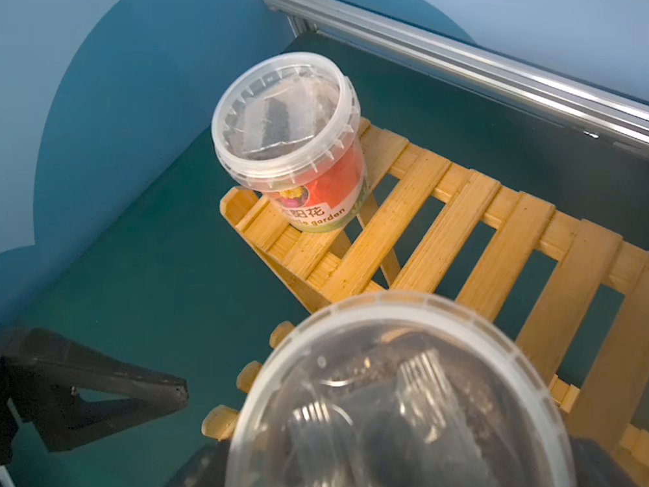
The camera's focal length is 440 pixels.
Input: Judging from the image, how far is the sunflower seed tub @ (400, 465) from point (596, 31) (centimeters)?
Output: Just about 51.3 cm.
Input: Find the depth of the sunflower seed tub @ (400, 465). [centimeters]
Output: Somewhere near 8.4 cm.
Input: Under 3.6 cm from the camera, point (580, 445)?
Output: No.
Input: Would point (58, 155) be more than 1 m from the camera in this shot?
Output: No.
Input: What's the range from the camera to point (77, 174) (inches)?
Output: 27.7 in.
